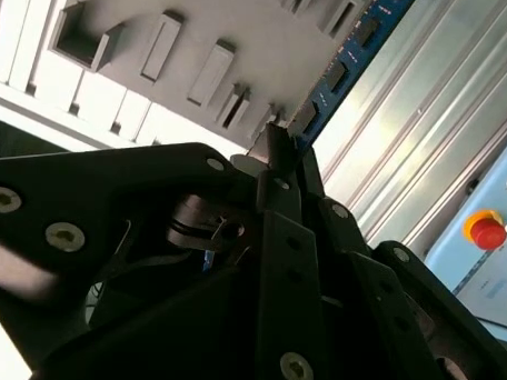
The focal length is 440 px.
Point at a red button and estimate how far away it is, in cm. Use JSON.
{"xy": [488, 231], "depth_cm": 39.6}
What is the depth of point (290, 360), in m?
0.069
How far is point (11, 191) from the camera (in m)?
0.077
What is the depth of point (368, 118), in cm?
40.1
